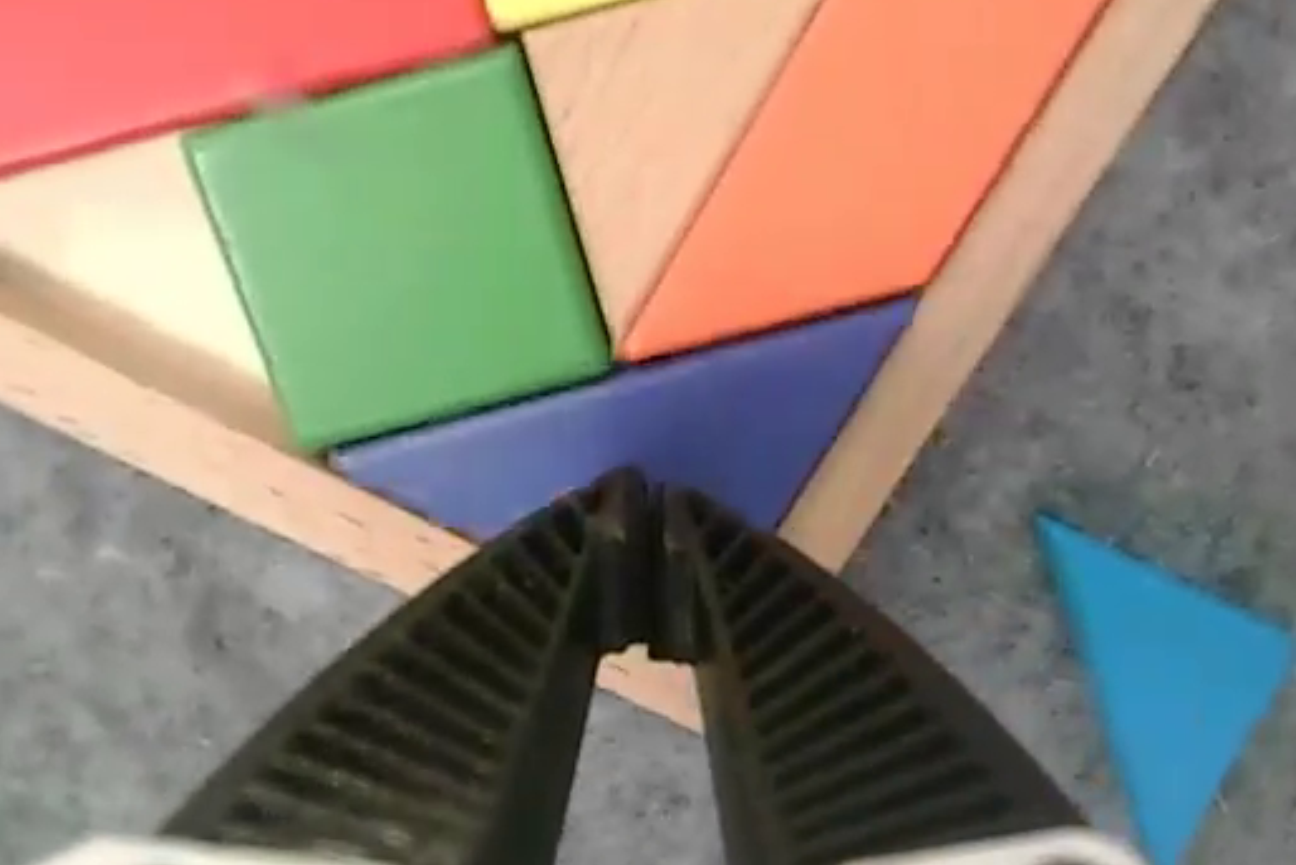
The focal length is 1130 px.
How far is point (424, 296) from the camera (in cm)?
11.9
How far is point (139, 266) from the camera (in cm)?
12.5
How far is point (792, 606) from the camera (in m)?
0.107
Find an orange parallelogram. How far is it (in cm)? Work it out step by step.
Location: (914, 99)
Edge pixels: (794, 49), (995, 175)
Apparent size = sqrt((995 - 794)**2 + (175 - 49)**2) = 237 px
Actual size ~ 2.5 cm
Depth = focal length * actual size / apparent size = 1130 * 2.5 / 237 = 11.9 cm
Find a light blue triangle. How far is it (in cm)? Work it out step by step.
Location: (1168, 667)
Edge pixels: (1095, 702), (1292, 638)
Apparent size = sqrt((1292 - 1095)**2 + (702 - 638)**2) = 207 px
Actual size ~ 2.5 cm
Depth = focal length * actual size / apparent size = 1130 * 2.5 / 207 = 13.6 cm
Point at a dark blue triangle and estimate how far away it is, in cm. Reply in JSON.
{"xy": [634, 427], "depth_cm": 12.5}
